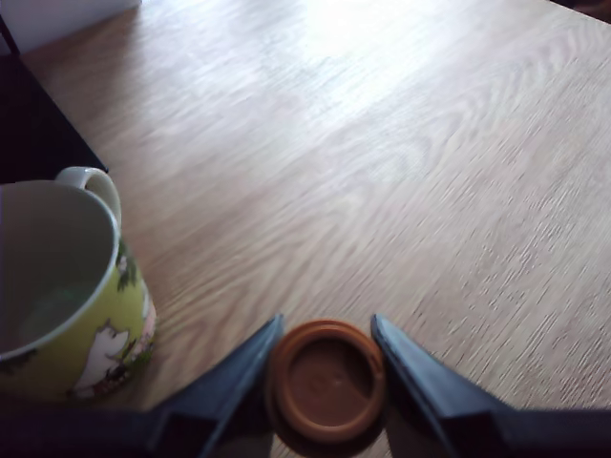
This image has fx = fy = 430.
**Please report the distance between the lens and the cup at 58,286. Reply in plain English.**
Around 23.1 centimetres.

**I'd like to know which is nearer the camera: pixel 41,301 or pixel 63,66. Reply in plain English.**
Pixel 41,301.

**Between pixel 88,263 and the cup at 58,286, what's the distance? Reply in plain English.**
Straight line: 2.3 centimetres.

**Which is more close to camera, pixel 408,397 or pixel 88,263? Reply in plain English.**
It's pixel 408,397.

